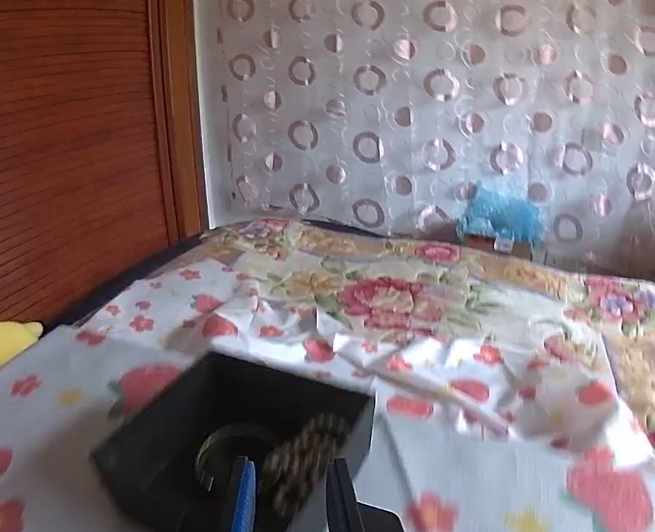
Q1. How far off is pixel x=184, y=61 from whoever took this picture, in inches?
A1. Relative to the camera, pixel x=184, y=61 sits at a depth of 80.8 in.

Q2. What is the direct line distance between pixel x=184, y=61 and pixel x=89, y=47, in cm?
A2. Measured point to point, pixel x=184, y=61 and pixel x=89, y=47 are 119.0 cm apart.

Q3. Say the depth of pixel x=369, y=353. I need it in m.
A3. Pixel x=369, y=353 lies at roughly 0.886 m from the camera.

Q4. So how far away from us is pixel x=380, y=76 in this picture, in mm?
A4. Along the camera's viewing axis, pixel x=380, y=76 is 1926 mm out.

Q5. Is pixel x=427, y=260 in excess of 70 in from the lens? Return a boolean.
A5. False

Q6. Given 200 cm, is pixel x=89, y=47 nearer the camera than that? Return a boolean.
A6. True

